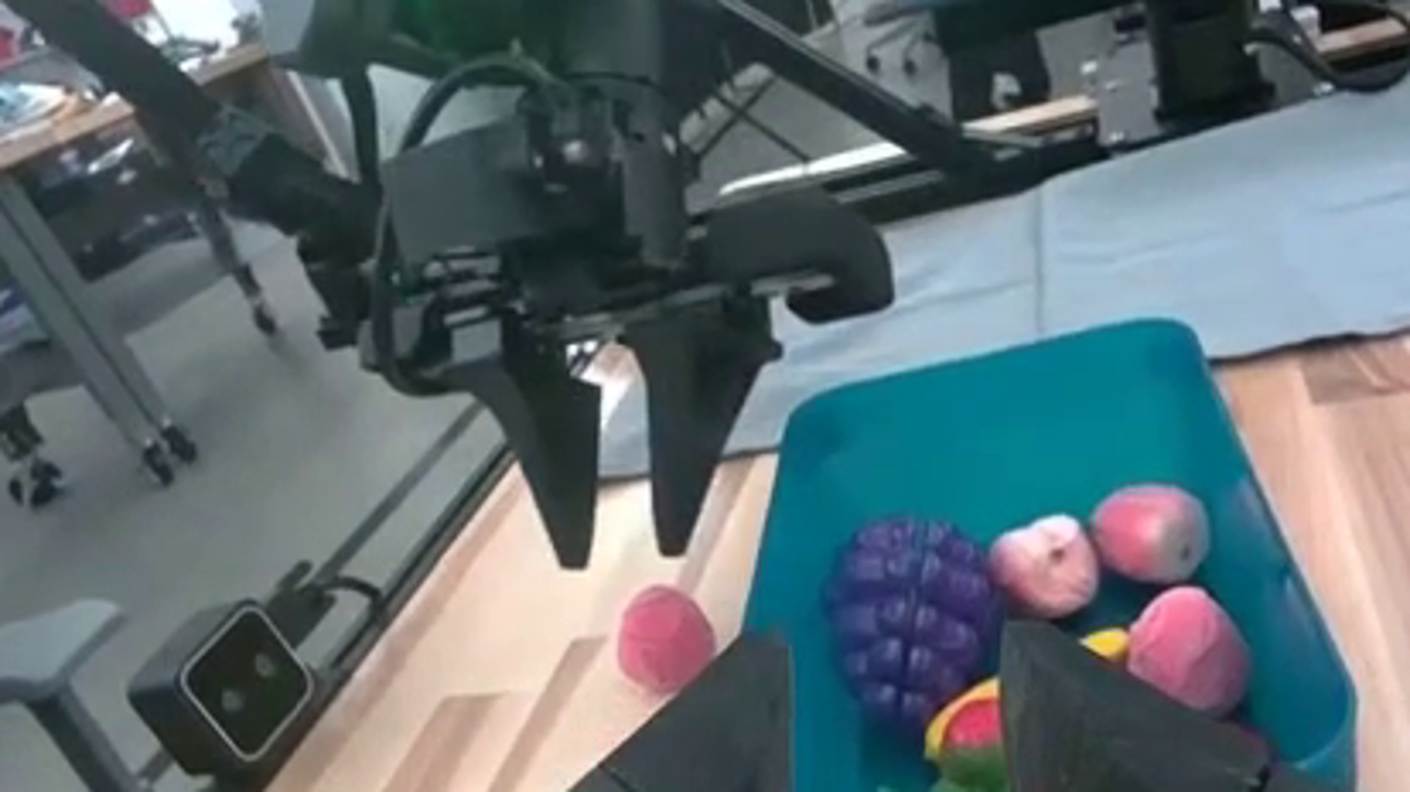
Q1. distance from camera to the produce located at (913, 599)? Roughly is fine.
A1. That's 305 mm.

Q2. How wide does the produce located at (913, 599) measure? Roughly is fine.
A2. It's about 49 mm across.

